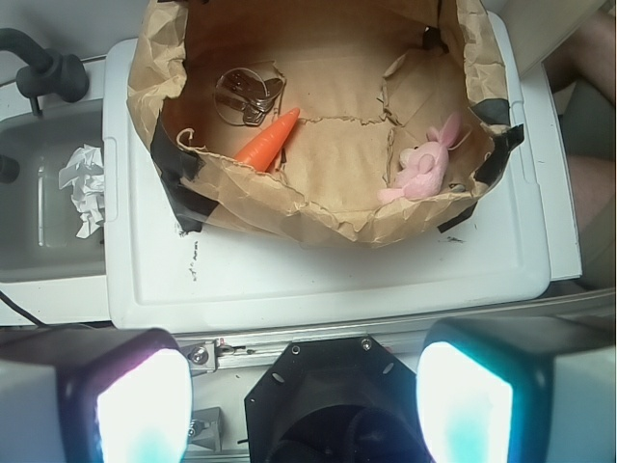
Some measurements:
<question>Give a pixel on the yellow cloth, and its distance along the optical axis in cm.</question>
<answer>The camera can't see the yellow cloth from here.</answer>
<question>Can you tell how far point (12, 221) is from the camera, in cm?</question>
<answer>Approximately 31.7 centimetres.</answer>
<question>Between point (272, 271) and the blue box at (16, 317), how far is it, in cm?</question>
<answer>I can't answer that: there isn't a blue box in the photo.</answer>
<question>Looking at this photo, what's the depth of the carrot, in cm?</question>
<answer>Close to 27.6 centimetres.</answer>
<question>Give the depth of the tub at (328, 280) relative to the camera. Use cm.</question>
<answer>29.0 centimetres, roughly.</answer>
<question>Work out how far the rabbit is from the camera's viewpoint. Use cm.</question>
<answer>It's roughly 25.6 centimetres from the lens.</answer>
